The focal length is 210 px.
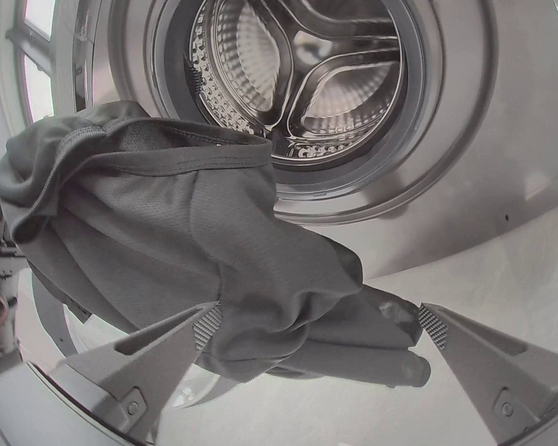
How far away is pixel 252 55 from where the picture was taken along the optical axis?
0.417 meters

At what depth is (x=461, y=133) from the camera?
0.172 metres

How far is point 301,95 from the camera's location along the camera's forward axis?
460 mm

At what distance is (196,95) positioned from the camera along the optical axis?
28.2 centimetres

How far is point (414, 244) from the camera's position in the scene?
35.4 centimetres

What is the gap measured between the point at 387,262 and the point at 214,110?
464 millimetres

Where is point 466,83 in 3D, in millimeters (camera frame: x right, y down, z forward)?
(181, -136, 131)

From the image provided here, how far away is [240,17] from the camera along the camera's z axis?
1.153 feet

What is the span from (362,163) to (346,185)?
38 mm

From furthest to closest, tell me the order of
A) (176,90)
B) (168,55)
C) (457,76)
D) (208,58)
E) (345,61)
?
1. (208,58)
2. (345,61)
3. (176,90)
4. (168,55)
5. (457,76)

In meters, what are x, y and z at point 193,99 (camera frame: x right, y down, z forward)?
(-0.133, -0.179, 0.280)

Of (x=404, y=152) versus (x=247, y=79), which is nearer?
(x=404, y=152)

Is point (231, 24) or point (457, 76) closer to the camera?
point (457, 76)

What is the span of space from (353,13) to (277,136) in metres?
0.353

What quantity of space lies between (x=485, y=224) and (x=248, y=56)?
619 millimetres

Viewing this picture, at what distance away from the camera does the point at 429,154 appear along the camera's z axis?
0.212 metres

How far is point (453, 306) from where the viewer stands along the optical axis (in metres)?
0.320

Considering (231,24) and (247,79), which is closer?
(231,24)

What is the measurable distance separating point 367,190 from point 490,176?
0.178 m

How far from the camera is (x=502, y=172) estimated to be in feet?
0.582

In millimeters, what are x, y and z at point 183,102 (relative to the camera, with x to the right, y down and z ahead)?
(-139, -164, 262)

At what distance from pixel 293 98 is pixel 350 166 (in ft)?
0.972

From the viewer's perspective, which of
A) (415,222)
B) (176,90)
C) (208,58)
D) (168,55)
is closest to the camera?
(168,55)
